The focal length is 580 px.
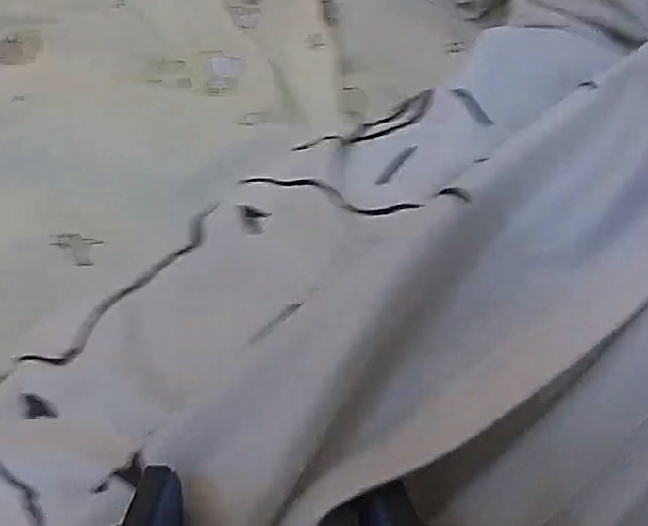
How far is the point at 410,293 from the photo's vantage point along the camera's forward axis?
0.122 metres

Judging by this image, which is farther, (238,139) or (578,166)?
(238,139)

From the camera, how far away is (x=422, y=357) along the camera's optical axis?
0.120 m

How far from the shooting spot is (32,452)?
0.129 metres

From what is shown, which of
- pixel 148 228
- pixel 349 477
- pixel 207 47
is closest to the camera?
pixel 349 477

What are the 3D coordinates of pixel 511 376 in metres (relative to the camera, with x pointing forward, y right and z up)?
(0.117, 0.040, -0.023)

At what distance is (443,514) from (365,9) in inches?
10.02

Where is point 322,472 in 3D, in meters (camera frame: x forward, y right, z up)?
(0.107, 0.000, -0.040)

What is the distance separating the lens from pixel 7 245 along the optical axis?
199mm

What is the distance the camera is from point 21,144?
24.0cm

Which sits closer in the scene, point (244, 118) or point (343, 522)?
point (343, 522)

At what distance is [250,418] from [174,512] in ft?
0.079

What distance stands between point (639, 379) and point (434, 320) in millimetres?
54

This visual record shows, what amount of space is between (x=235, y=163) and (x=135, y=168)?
0.136 feet

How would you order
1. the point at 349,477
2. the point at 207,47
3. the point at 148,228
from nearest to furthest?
the point at 349,477, the point at 148,228, the point at 207,47

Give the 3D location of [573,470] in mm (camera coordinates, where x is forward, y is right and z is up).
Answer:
(116, 58, -45)

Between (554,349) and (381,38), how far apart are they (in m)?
0.193

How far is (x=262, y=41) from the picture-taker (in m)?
0.272

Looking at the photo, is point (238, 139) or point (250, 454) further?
point (238, 139)

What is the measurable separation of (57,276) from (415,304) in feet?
0.416

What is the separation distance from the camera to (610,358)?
0.403ft

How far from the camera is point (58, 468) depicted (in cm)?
12.5

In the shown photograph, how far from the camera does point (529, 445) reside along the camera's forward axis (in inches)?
4.66
